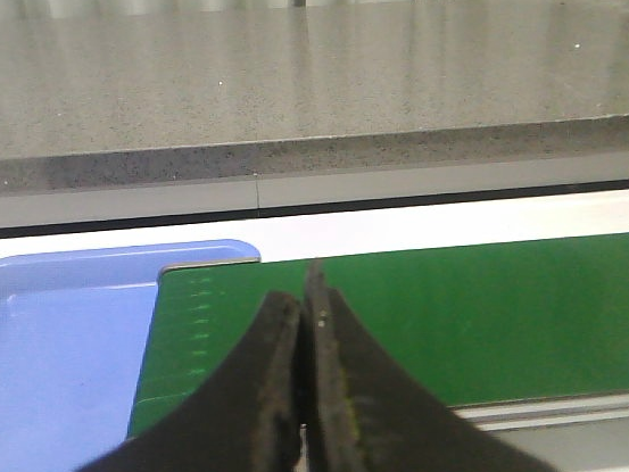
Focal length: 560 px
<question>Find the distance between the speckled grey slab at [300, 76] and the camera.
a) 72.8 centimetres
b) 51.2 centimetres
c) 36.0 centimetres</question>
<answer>a)</answer>
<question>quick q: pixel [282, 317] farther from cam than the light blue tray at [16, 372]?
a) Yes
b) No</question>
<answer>b)</answer>
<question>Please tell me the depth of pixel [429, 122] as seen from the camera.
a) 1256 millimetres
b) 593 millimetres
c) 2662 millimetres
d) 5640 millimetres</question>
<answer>b)</answer>
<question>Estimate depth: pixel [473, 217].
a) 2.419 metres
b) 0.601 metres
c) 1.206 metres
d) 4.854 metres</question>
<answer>b)</answer>
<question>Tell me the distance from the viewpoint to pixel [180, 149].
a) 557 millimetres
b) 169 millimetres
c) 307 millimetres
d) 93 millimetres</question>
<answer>a)</answer>
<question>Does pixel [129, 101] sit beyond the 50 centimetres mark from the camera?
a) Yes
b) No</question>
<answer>a)</answer>
